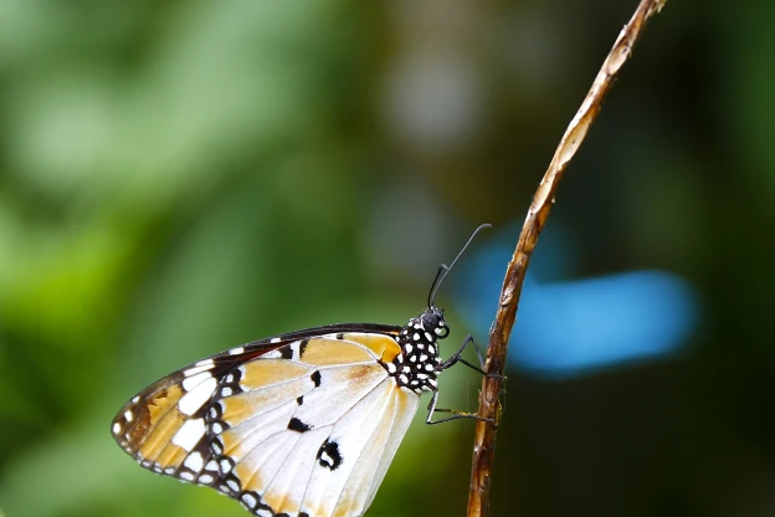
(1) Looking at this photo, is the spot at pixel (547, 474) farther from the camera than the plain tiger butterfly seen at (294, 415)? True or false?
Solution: True.
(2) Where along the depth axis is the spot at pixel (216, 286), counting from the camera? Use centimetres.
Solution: The spot at pixel (216, 286) sits about 23.7 centimetres away.
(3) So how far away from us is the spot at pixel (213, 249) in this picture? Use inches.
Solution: I'd say 9.6 inches.
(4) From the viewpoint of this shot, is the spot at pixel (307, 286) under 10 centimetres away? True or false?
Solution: False.
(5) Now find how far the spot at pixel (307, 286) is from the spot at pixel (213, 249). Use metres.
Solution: approx 0.017 metres
